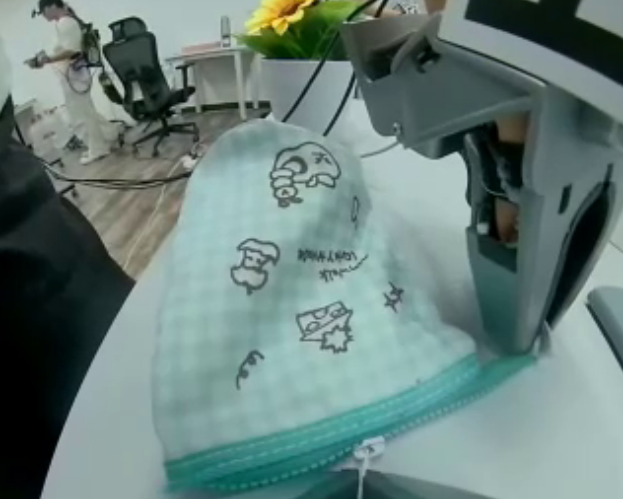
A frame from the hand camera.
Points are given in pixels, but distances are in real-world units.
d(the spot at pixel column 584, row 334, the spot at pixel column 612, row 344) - 1 inch.
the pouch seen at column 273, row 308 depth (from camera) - 5 inches.
